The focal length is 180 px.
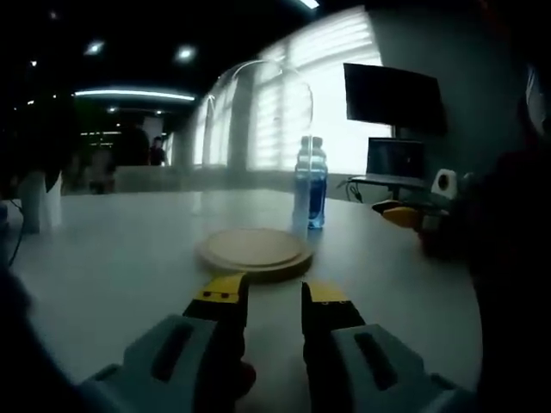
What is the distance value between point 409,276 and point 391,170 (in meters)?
0.90

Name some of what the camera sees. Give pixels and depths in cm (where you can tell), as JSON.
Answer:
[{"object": "dark monitor", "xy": [394, 99], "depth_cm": 75.6}, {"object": "Mizone bottle", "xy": [310, 184]}, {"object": "glass dome", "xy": [258, 155]}, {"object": "laptop", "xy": [394, 161], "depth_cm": 88.7}]

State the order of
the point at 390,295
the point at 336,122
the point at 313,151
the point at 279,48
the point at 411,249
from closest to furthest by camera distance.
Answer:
the point at 390,295 < the point at 411,249 < the point at 313,151 < the point at 336,122 < the point at 279,48

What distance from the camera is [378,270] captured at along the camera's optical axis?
0.21 meters

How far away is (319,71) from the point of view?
1.48 meters

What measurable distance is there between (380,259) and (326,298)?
21.6 cm

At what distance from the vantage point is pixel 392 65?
3.049 ft

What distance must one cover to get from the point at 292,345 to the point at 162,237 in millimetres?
305

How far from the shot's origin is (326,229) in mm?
429

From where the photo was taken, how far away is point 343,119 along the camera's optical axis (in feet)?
4.52

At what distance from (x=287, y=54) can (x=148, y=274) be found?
2.54 m

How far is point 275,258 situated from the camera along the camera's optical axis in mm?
225

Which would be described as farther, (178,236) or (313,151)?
(313,151)

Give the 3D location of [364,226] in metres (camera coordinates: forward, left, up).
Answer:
(0.452, -0.228, -0.074)

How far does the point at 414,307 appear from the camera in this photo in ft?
0.41

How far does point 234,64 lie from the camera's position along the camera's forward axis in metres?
2.66

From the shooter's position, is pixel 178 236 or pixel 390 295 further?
pixel 178 236

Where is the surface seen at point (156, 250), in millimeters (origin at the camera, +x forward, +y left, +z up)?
(236, 200, -83)
